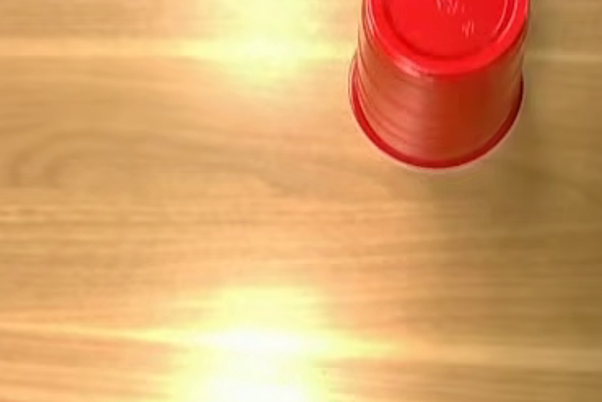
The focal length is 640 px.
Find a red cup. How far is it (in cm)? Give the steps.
Location: (436, 70)
Edges: (360, 37), (522, 50)
Apparent size = sqrt((522 - 360)^2 + (50 - 37)^2) = 163 px
Actual size: about 6.4 cm
Distance = focal length * actual size / apparent size = 640 * 6.4 / 163 = 25.1 cm
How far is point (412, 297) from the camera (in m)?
0.345
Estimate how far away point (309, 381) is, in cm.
34.6
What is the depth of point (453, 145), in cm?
31.4
